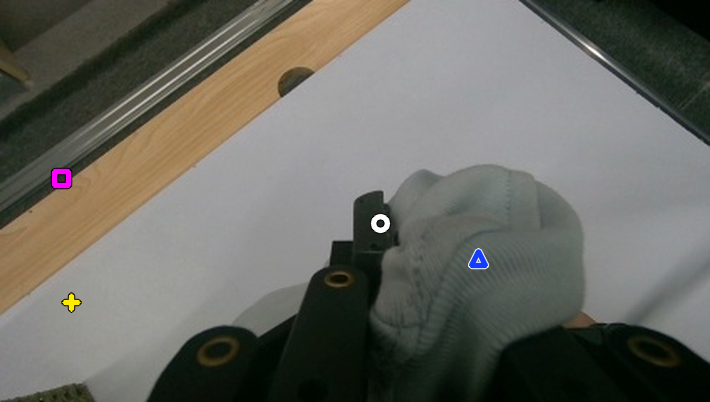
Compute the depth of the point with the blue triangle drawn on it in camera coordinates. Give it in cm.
Roughly 6.6 cm.

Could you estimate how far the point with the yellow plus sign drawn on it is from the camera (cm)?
Roughly 34.1 cm.

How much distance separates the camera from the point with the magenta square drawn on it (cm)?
Roughly 105.3 cm.

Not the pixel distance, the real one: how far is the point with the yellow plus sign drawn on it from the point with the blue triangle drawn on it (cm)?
Roughly 40.9 cm.

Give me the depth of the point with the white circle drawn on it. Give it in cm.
Roughly 10.0 cm.

